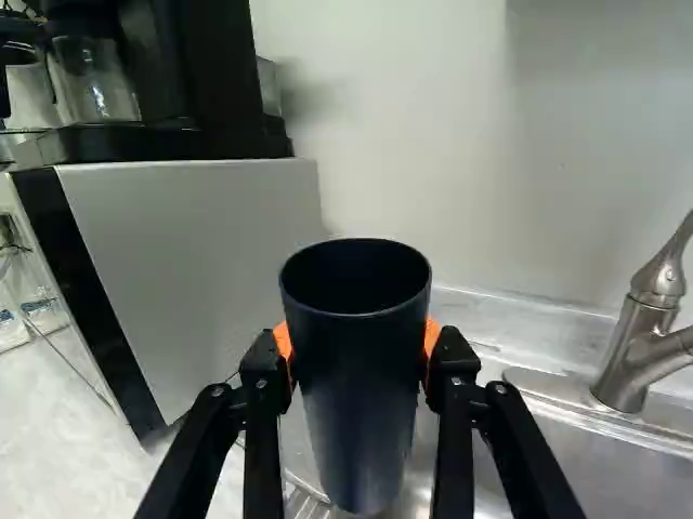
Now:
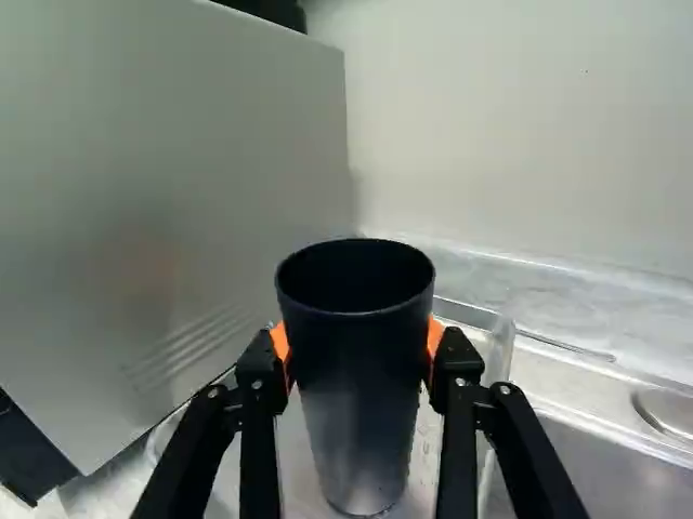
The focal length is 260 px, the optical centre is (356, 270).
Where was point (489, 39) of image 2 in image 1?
[405, 152]
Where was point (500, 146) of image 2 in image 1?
[418, 214]
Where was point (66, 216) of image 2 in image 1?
[175, 279]
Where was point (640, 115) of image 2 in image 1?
[492, 199]
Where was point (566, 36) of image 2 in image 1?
[447, 153]
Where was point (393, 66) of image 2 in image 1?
[349, 161]
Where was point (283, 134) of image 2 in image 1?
[279, 217]
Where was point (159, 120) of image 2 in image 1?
[216, 225]
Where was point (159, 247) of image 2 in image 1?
[213, 290]
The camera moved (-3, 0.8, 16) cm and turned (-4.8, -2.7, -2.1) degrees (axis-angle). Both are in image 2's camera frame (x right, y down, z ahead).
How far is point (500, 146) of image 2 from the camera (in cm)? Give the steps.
In image 1: (418, 214)
Lens distortion: small
Without the rotation = (418, 214) rotated by (4.8, 2.7, 2.1) degrees = (435, 192)
Parallax in x = 435 - 500 = -65 px
Pixels from centre = 435 - 356 = 79 px
Depth = (focal length × move right - pixels from centre × move ahead) / parallax = (260 × (-3) - 79 × 16) / (-65) = (-780 - 1264) / (-65) = -2044 / (-65) = 31.4 cm
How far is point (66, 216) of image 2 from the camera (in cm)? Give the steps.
In image 1: (175, 279)
Lens distortion: too large to triangulate
Estimated depth ≈ 13.9 cm
